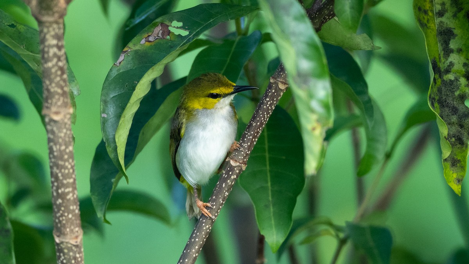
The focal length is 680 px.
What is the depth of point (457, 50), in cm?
32.3
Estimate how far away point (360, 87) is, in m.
0.37
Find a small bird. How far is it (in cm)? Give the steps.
Position in the image: (203, 135)
Edges: (189, 218), (215, 74)
Span in pixels = √((215 - 189)² + (218 - 74)²) = 146 px
Physical span ≈ 9.7 cm
Depth = focal length × physical span / span in pixels = 680 × 9.7 / 146 = 45.2 cm
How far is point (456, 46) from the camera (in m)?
0.32
